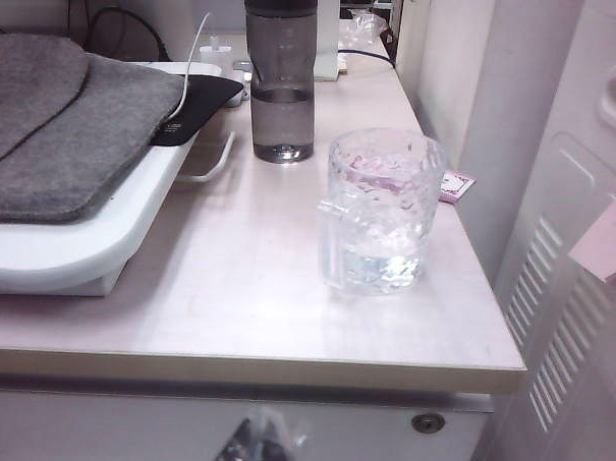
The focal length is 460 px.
Q: If the gripper moves 100 mm in the direction it points, is it still short of the white tray at column 119, row 226, or not?
A: Yes.
Q: Which side would I find the white tray at column 119, row 226 on relative to my fingers, left or right?
A: The lateral correction needed for the white tray at column 119, row 226 is to the left.
